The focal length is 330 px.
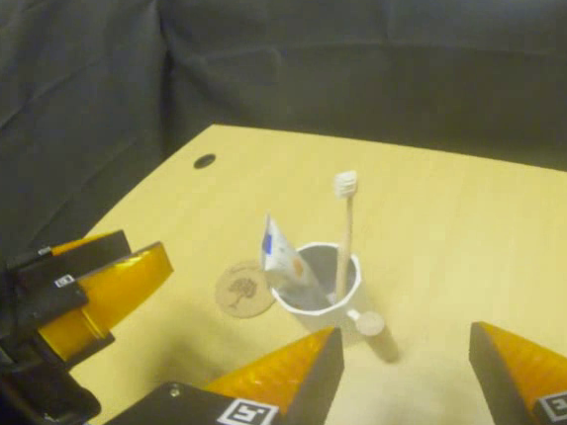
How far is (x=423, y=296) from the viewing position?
1.018ft

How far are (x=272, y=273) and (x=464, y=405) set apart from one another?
0.22 m

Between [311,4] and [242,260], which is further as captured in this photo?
[311,4]

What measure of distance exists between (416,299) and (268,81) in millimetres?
653

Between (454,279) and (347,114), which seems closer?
(454,279)

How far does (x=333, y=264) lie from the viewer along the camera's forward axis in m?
0.30

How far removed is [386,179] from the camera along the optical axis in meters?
0.48

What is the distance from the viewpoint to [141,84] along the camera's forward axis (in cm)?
103.2

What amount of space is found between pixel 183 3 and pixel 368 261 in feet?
3.19

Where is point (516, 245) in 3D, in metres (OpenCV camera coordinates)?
(0.273, 0.052, 0.304)

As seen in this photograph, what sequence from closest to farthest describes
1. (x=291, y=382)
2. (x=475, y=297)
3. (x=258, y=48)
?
(x=291, y=382) < (x=475, y=297) < (x=258, y=48)

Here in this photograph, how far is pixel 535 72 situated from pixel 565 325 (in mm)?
420

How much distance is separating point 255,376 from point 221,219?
16.94 inches

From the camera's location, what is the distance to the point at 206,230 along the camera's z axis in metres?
0.51

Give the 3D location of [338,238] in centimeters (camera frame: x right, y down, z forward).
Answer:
(7.3, 4.0, 41.8)

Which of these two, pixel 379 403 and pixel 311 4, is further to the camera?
pixel 311 4

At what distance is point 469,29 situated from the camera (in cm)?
35.4

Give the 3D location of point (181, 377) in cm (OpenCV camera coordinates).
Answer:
(-14.6, 22.0, 32.7)

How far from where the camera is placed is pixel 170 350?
361mm

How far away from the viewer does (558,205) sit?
12.39 inches

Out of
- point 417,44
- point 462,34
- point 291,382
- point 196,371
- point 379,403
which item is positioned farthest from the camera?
point 417,44

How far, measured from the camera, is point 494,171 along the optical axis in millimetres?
411

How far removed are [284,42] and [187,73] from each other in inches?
18.04
